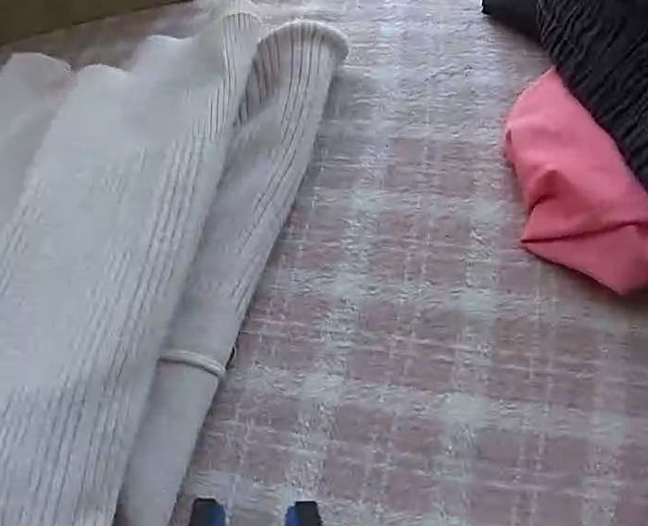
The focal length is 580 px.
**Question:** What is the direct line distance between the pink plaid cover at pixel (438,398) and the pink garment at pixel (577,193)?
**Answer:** Approximately 10.0 cm.

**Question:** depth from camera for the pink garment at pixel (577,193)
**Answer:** 21.3 cm.

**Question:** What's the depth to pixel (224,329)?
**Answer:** Roughly 21.8 cm.

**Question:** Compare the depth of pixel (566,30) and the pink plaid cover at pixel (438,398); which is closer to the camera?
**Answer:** The pink plaid cover at pixel (438,398) is closer to the camera.

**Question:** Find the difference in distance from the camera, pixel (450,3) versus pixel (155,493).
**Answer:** Close to 12.8 cm.

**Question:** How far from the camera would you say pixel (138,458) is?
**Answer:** Close to 18.9 cm.

